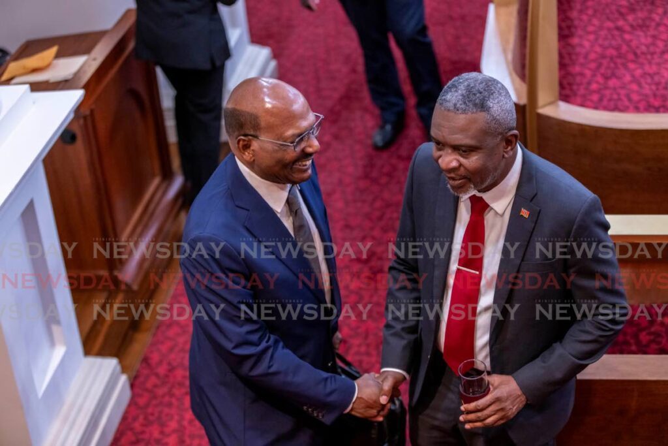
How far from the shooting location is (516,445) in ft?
7.80

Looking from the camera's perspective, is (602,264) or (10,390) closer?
(602,264)

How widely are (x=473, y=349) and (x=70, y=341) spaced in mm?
1597

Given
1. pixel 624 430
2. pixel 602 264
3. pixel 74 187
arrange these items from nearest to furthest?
1. pixel 602 264
2. pixel 624 430
3. pixel 74 187

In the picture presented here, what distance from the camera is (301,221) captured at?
2.37m

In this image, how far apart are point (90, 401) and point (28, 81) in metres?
1.41

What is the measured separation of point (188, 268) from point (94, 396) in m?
1.30

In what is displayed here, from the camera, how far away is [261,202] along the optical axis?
2252 millimetres

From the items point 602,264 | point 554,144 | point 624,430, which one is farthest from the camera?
point 554,144

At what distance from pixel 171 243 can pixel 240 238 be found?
222 centimetres

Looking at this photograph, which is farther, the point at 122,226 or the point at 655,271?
the point at 122,226

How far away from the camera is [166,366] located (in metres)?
3.66

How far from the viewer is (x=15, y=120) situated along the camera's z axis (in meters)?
2.89

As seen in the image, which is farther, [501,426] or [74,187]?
[74,187]

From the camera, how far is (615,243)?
8.97 ft

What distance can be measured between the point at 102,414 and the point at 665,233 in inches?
83.2

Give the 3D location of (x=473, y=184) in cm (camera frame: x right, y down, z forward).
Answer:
(34, -9, 210)

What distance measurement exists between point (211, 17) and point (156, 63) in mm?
323

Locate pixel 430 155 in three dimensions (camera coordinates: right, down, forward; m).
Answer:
(0.26, -0.18, 2.29)

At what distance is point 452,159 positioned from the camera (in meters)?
2.06

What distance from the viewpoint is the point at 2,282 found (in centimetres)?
267

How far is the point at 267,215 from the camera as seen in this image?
2.25 metres

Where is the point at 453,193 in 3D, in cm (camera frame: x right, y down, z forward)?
(31, -8, 222)
